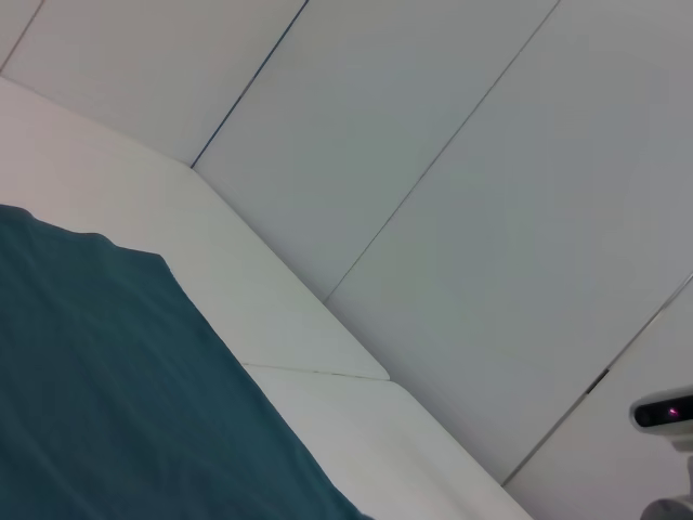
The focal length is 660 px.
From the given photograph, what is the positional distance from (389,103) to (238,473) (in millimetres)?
735

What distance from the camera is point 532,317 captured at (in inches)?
35.77

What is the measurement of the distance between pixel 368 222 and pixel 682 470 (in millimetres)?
543

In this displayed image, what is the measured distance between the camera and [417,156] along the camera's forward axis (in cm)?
102.4

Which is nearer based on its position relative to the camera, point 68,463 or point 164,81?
point 68,463

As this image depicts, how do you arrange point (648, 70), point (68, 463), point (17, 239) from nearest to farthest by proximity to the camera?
point (68, 463), point (17, 239), point (648, 70)

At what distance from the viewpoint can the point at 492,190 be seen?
0.959m

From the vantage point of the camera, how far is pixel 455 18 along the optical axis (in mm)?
1024

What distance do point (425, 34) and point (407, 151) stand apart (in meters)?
0.188

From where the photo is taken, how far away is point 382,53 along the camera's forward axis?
1080 mm

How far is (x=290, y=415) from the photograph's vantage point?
61.5 cm

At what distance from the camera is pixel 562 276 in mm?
897

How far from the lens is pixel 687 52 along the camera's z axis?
862mm

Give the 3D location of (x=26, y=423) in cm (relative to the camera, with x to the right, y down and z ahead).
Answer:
(-17.6, 8.9, 37.6)

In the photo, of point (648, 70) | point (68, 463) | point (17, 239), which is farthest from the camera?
point (648, 70)

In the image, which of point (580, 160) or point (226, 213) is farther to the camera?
point (226, 213)

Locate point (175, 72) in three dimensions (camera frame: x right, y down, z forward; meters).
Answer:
(-0.267, -0.316, 1.088)

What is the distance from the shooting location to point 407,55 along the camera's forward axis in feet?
3.467

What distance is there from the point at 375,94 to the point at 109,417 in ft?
2.547

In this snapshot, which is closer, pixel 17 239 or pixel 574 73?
pixel 17 239

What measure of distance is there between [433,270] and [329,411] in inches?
14.39

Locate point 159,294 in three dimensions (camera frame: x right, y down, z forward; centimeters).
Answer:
(-17.5, 2.9, 64.4)

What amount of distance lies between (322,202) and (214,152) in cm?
25.8
